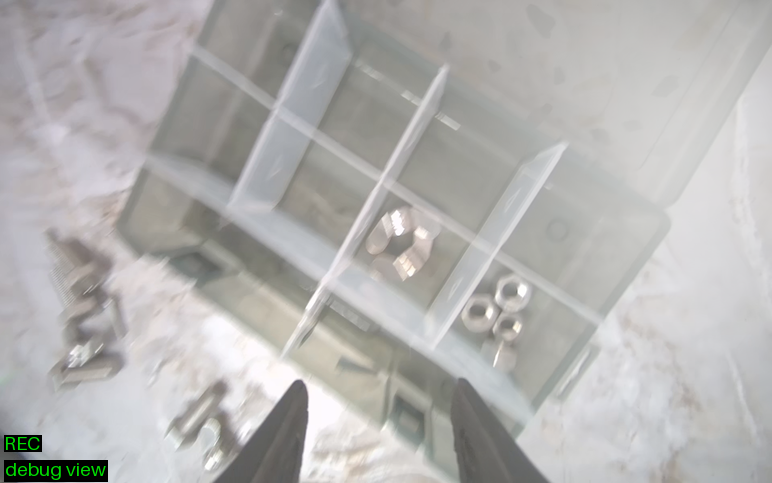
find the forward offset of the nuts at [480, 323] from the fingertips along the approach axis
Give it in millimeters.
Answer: 90
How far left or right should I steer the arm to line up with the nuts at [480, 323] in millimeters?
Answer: 75 to the right
